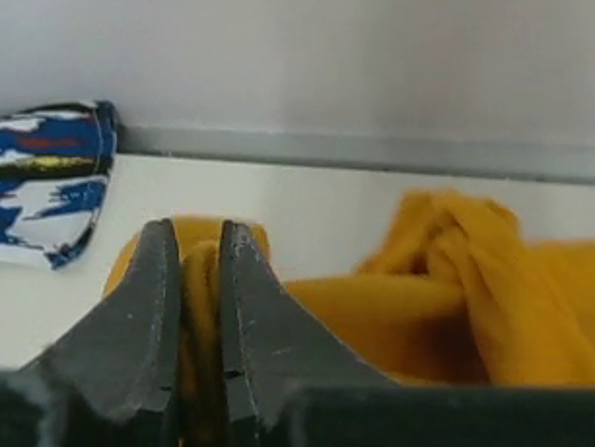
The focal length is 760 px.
[request] How far from the point at 39,280 is the point at 212,65, in cm?
[reply] 22.6 centimeters
[request] I want to know how far the point at 76,84 is from the camera. (in cm)
[reply] 60.0 centimeters
[request] What's the depth of the point at 39,280 in this frame, in cm?
[reply] 59.8 centimeters
[request] Could you tell me how far apart the point at 166,59 and the point at 541,100 really are, in cm?
[reply] 25.5 centimeters
[request] Quick check: how far is the point at 413,55 from the point at 76,84, in cm?
[reply] 28.1 centimeters
[request] What's the depth to the point at 212,65, in cm?
[reply] 53.4 centimeters
